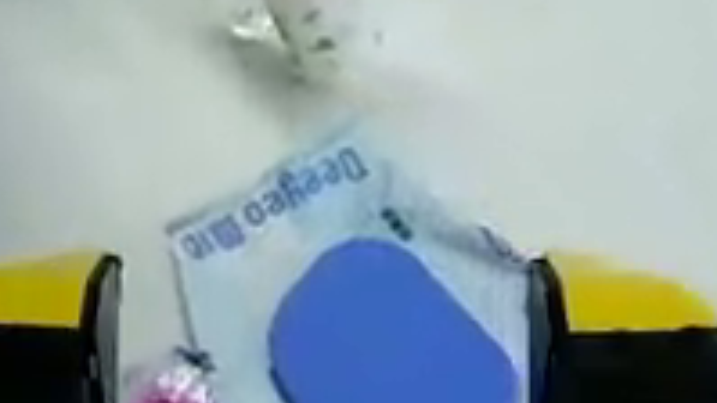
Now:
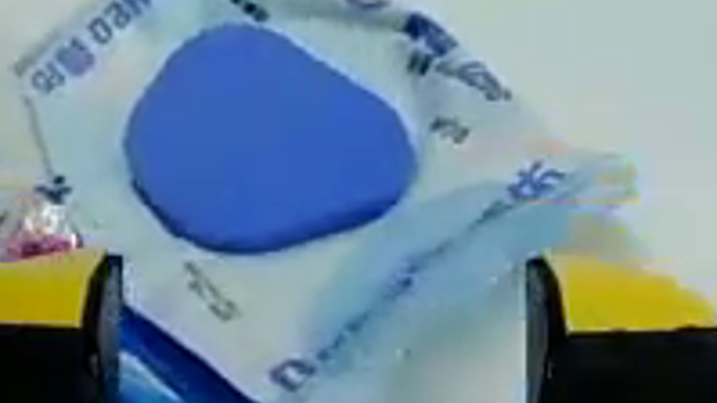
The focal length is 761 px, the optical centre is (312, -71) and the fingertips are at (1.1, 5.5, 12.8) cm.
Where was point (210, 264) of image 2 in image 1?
out of view
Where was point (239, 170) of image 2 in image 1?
[367, 381]
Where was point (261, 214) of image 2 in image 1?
out of view
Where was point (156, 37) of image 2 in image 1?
[308, 234]
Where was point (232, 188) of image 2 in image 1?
[359, 397]
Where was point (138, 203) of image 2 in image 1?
[274, 392]
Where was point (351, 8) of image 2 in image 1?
[488, 251]
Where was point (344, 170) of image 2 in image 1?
out of view
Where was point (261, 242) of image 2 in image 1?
out of view
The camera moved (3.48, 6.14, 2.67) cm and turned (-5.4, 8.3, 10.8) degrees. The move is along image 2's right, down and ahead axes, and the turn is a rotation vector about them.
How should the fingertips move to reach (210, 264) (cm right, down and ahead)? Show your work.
Same point in image 1: out of view, so can't triangulate
Estimated depth ≈ 19.3 cm
Right of the camera ≈ -2.8 cm
Down from the camera ≈ 9.2 cm
From the fingertips = (right, down, depth) − fingertips = (-2.8, 9.2, 19.3) − (1.1, 5.5, 12.8) = (-3.9, 3.7, 6.5) cm
Would the fingertips close on that exact spot? no
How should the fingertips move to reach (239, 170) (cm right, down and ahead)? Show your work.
Same point in image 1: (367, 381)
Lens distortion: too large to triangulate
Estimated depth ≈ 21.6 cm
Right of the camera ≈ -2.2 cm
Down from the camera ≈ 7.1 cm
From the fingertips = (right, down, depth) − fingertips = (-2.2, 7.1, 21.6) − (1.1, 5.5, 12.8) = (-3.3, 1.6, 8.8) cm
Would the fingertips close on that exact spot? no
